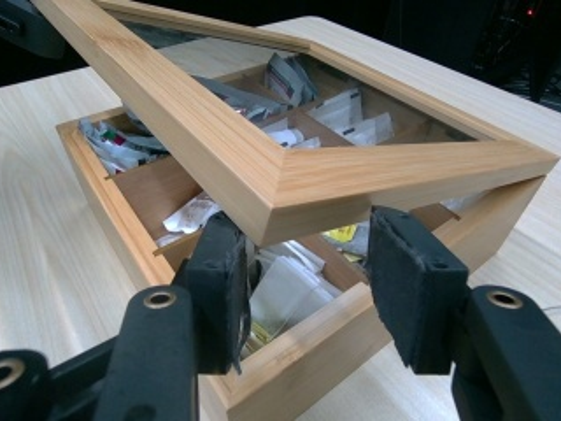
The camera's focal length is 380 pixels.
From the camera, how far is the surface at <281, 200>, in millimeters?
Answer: Estimated at 83 millimeters.
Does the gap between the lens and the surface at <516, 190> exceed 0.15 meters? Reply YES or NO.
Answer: YES
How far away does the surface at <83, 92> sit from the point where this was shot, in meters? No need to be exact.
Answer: That's 0.45 meters.
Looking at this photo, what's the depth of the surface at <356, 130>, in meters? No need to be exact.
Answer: Roughly 0.29 meters from the viewpoint.
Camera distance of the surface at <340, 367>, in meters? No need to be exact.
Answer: I'd estimate 0.19 meters.
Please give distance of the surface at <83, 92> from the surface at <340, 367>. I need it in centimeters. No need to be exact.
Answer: That's roughly 43 centimeters.
